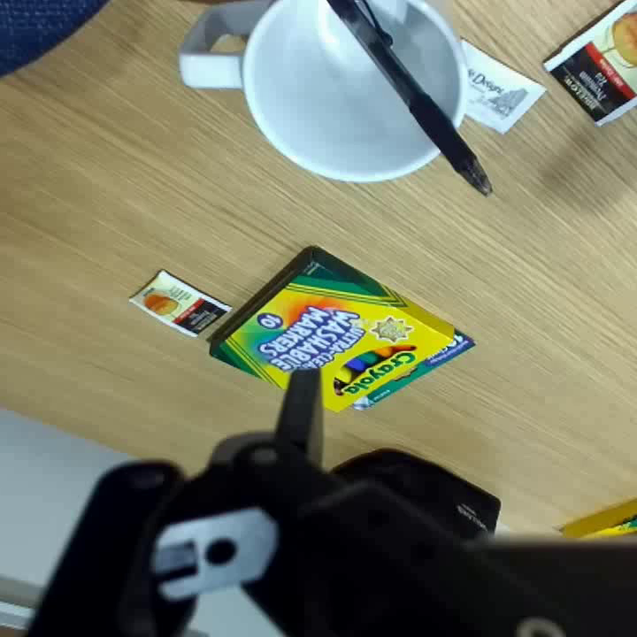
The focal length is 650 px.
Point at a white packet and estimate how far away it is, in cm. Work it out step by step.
Position in the image: (501, 87)
Edges: (472, 120), (505, 64)
Apparent size = √((505 − 472)² + (120 − 64)²) = 65 px
True size ≈ 3.6 cm
Depth = focal length × true size / apparent size = 650 × 3.6 / 65 = 36.0 cm
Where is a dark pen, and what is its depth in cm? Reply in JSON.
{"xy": [411, 98], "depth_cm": 28.7}
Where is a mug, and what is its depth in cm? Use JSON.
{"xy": [324, 98], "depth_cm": 32.4}
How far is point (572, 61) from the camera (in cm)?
34.8
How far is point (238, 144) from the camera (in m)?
0.409
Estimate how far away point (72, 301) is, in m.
0.546
